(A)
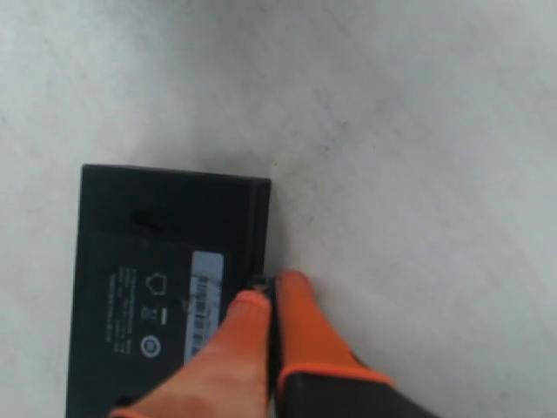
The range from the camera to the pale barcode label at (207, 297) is 107 millimetres.
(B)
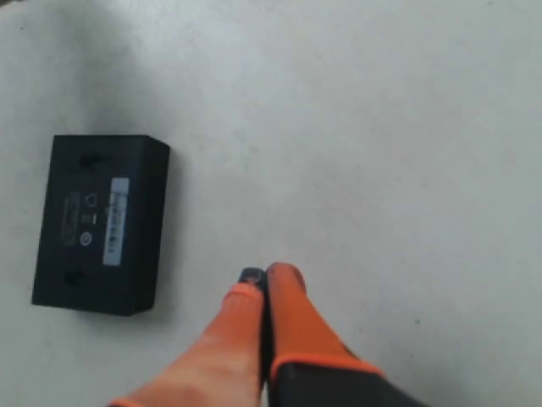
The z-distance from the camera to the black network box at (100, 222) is 195 millimetres.
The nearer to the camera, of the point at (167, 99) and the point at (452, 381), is the point at (452, 381).
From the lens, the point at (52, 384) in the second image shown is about 217 millimetres away.
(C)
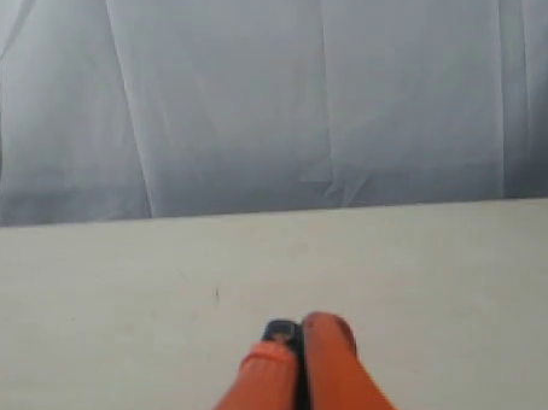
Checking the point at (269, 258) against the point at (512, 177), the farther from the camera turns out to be the point at (512, 177).
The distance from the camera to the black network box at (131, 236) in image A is 112 millimetres.
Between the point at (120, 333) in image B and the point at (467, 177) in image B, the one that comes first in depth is the point at (467, 177) in image B.
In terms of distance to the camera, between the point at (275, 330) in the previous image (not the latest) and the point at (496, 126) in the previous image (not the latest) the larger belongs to the point at (496, 126) in the previous image (not the latest).
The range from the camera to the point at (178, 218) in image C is 689 millimetres.
